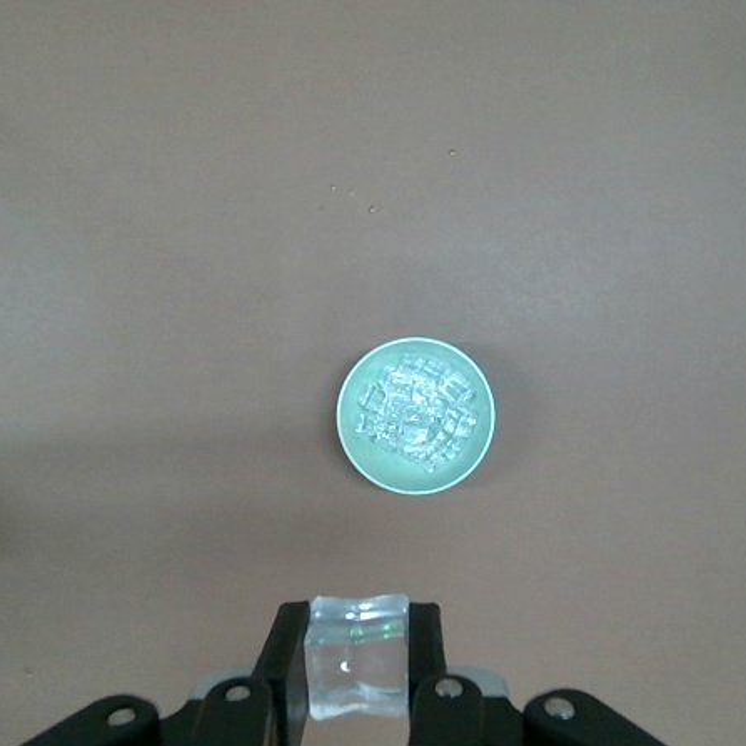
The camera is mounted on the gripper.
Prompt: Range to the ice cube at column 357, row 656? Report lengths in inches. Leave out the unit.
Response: 5.7

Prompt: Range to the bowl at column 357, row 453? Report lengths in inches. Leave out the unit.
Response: 22.4

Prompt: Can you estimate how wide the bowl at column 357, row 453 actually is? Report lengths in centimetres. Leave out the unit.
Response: 13.9

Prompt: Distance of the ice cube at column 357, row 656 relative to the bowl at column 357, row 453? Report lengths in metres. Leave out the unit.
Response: 0.426

